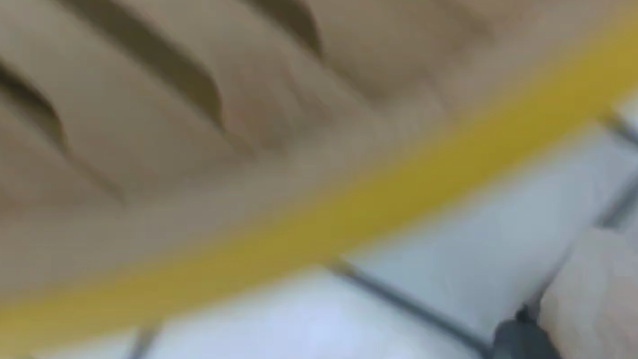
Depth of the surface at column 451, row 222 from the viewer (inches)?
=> 4.9 inches, roughly.
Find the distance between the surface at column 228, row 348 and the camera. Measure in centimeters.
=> About 13.1 centimeters.
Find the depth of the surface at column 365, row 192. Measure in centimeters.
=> Depth: 5.9 centimeters.
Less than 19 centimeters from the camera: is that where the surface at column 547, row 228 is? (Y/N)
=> Y
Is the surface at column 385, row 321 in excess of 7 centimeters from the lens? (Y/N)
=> Y
